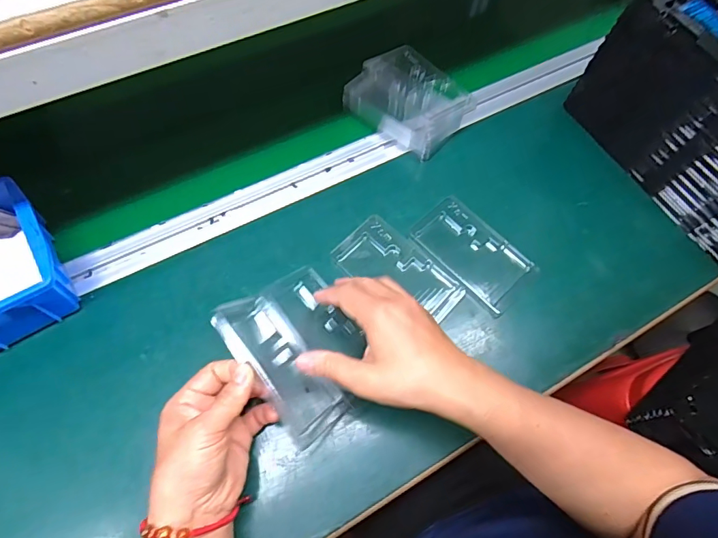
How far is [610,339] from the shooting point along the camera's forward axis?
434 mm

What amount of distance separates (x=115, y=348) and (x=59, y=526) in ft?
0.468

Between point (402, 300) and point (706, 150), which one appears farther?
point (706, 150)

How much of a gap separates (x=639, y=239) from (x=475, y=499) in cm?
34.0

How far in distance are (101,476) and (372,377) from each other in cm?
24.0

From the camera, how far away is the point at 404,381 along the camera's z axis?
31.9 cm

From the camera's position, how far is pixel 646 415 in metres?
0.596

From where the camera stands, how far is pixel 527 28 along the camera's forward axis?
2.841 feet

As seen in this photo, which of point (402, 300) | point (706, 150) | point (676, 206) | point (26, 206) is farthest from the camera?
point (676, 206)

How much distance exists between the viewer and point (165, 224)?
46.3 centimetres

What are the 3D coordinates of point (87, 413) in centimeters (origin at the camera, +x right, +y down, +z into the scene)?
(-23.6, 12.5, 38.2)

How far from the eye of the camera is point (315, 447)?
0.377 metres

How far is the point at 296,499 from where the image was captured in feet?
1.185

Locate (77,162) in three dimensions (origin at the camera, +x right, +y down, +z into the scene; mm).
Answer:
(-490, -186, 766)

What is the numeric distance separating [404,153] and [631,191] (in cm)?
27.1

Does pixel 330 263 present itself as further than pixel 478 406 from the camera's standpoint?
Yes

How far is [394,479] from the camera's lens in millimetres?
374

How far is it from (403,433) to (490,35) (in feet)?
2.814

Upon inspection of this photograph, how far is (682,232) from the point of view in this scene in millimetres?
489

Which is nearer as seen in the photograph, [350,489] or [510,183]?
[350,489]

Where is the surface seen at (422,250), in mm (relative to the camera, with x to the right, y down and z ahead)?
(66, -19, 456)

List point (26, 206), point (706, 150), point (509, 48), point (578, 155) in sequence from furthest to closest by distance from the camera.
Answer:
1. point (509, 48)
2. point (578, 155)
3. point (706, 150)
4. point (26, 206)

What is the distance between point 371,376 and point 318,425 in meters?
0.095
